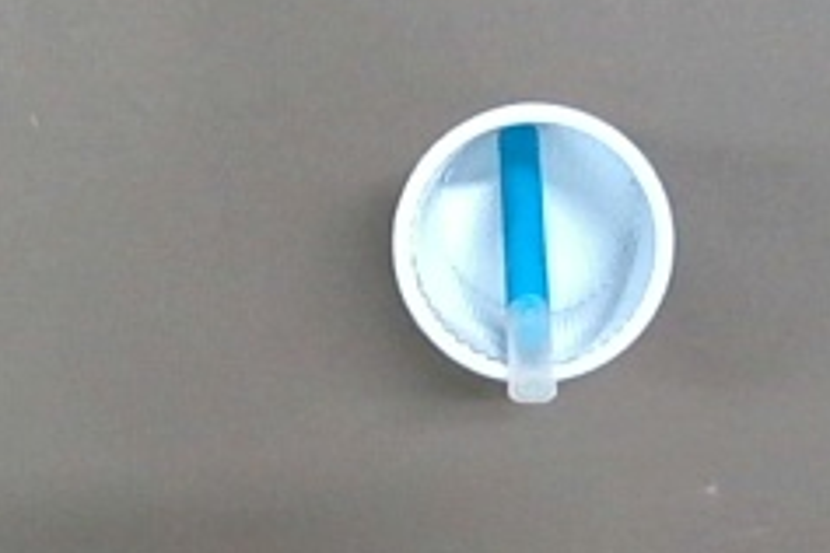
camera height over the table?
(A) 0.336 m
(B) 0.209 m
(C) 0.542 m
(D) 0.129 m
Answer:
C
